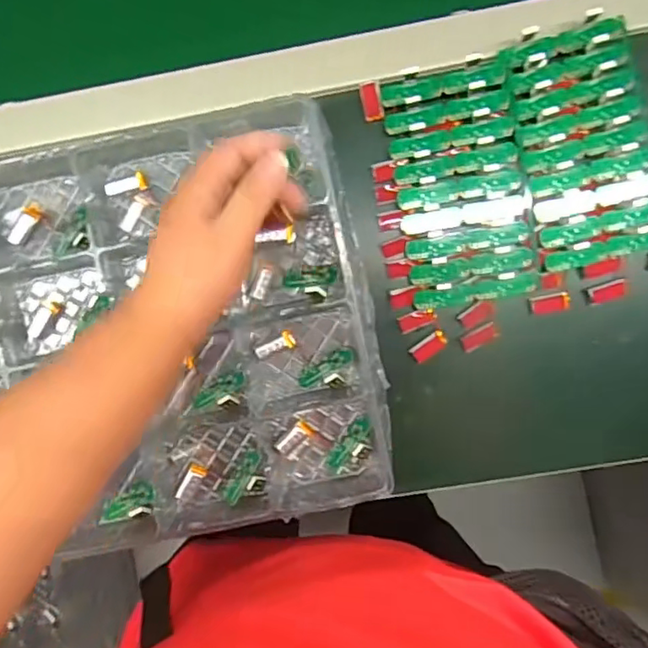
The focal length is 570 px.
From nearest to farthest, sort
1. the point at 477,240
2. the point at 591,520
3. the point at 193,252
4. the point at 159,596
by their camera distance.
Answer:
the point at 193,252, the point at 159,596, the point at 477,240, the point at 591,520

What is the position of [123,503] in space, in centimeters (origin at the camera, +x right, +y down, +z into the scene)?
(-16.2, 14.5, 46.5)

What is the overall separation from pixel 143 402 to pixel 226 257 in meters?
0.088

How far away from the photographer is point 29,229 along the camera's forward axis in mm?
460

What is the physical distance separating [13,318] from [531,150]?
43.7 centimetres

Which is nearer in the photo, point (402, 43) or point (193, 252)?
point (193, 252)

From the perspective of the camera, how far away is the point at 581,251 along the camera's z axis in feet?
1.526

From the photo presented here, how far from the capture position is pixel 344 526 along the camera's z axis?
99.8 centimetres

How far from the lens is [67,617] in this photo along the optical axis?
3.417 feet

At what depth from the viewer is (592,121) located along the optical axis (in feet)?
1.489

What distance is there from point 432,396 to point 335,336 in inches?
4.09

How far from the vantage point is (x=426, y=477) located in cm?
50.4

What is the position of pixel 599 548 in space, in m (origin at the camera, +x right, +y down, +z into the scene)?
(0.578, 0.470, 1.206)

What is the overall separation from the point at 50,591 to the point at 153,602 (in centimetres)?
77.5

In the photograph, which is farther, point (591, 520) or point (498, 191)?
point (591, 520)

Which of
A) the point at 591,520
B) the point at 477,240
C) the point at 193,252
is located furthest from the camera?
the point at 591,520

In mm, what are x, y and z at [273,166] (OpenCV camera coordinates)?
(-27, -83, 305)

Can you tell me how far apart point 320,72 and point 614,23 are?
0.781 ft

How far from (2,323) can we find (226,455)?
20.5cm

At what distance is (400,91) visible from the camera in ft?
1.513

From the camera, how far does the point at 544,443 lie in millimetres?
512

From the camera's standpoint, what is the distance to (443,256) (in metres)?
0.460

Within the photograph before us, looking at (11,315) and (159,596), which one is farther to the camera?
(11,315)
